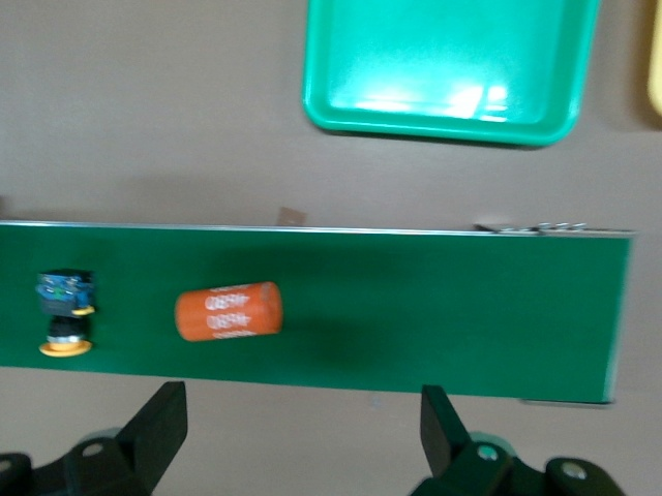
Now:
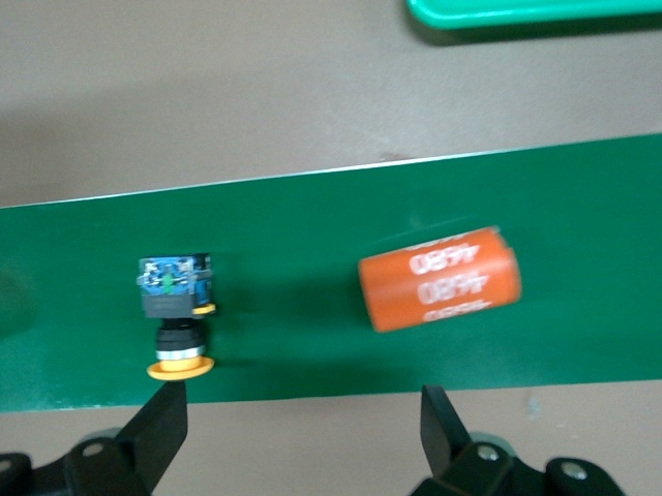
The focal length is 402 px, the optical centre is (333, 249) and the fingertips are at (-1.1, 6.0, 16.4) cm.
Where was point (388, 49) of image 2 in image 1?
[286, 129]
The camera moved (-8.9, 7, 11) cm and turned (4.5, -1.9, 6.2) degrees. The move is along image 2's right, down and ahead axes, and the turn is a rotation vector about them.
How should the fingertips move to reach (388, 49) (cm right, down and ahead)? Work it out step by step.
Match in image 1: (286, 129)
Lens distortion: small
Corrected for the turn = (286, 129) rotated by (-4.5, 1.9, -6.2) degrees = (290, 168)
Parallax in y = 168 - 49 = 119 px
Pixels from centre = 168 - 249 = -81 px
Depth = (focal length × move down - pixels from centre × move ahead) / parallax = (402 × 7 - (-81) × 11) / 119 = (2814 - (-891)) / 119 = 3705 / 119 = 31.1 cm
Right of the camera ≈ 4.3 cm
Down from the camera ≈ -15.7 cm
From the fingertips = (right, down, depth) - fingertips = (4.3, -15.7, 31.1) - (-1.1, 6.0, 16.4) = (5.4, -21.7, 14.7) cm
Is that point where the fingertips would close? no
